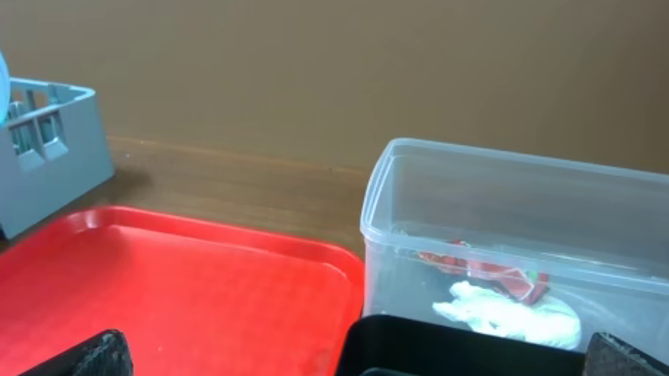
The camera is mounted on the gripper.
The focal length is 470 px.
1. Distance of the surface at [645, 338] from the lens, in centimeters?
28.8 cm
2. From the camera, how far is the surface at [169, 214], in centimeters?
50.5 cm
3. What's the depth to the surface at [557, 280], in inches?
10.8 in
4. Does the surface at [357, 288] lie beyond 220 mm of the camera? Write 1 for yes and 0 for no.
1
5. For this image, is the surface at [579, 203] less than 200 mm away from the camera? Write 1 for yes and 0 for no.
0
